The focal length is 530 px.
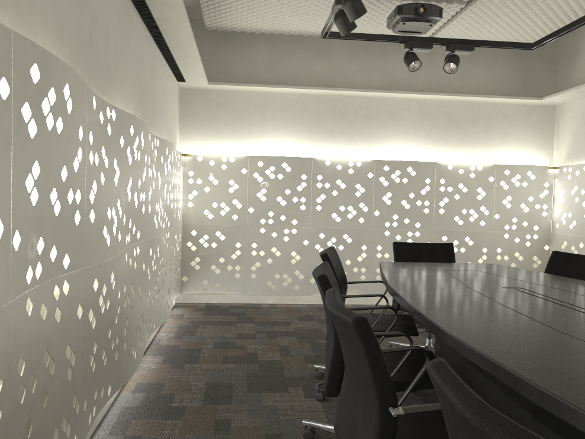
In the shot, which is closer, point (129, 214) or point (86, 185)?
point (86, 185)

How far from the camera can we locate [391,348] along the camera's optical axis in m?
1.67

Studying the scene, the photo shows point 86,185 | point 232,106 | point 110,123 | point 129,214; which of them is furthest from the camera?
point 232,106

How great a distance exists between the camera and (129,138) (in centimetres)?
252

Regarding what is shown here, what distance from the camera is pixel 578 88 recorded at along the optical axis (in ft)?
14.6

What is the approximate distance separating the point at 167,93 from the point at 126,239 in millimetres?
1755

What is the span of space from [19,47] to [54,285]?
720 millimetres

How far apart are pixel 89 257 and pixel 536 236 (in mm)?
4663

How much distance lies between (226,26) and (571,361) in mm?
4059

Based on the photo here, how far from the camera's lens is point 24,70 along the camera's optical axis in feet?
4.28

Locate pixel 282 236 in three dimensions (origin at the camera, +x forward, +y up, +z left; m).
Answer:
(4.93, -0.16, 0.09)

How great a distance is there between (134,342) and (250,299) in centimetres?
237

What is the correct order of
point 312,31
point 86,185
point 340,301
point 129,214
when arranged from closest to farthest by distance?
point 340,301
point 86,185
point 129,214
point 312,31

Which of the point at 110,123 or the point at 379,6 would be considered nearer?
the point at 110,123

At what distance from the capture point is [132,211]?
106 inches

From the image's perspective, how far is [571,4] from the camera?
384 cm

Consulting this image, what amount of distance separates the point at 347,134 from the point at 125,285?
3.08 m

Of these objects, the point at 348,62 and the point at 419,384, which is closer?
the point at 419,384

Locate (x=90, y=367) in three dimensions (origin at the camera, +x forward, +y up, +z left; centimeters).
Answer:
(197, -56, 76)

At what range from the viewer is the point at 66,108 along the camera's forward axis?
1.59 meters

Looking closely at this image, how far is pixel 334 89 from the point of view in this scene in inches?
189

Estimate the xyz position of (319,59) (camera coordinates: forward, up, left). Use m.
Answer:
(5.02, 1.53, -0.26)

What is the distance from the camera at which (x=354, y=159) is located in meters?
4.95
